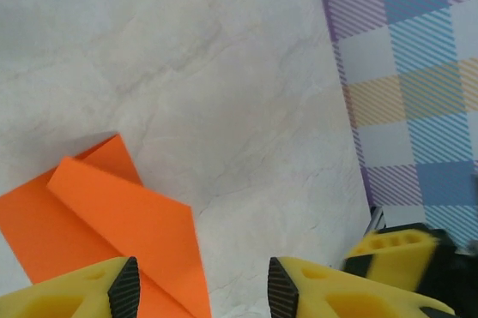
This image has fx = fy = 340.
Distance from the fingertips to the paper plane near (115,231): 0.128 m.
